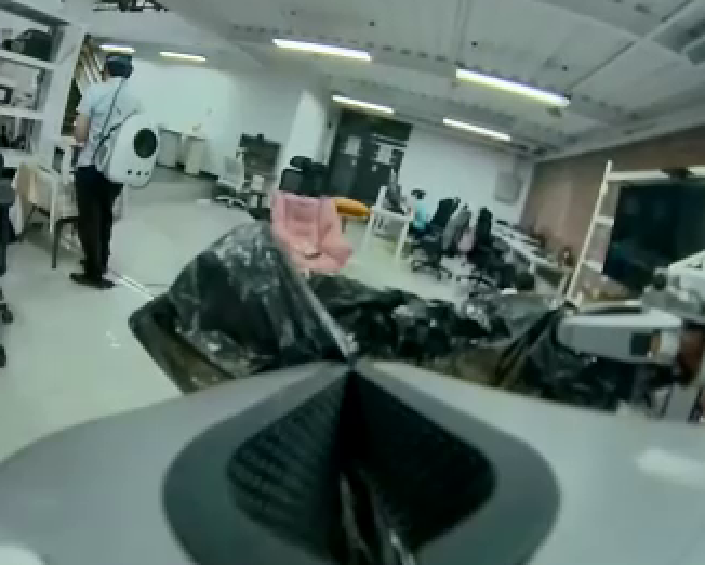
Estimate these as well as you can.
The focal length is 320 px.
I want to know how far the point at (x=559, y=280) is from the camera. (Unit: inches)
174.5 inches.
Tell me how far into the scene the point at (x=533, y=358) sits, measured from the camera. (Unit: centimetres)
24.2 centimetres.
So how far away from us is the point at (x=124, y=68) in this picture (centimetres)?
148.9 centimetres.
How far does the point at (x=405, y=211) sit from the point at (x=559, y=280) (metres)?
2.513 metres.
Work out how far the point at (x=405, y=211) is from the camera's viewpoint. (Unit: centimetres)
458.2 centimetres.
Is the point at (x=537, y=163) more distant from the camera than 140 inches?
Yes.
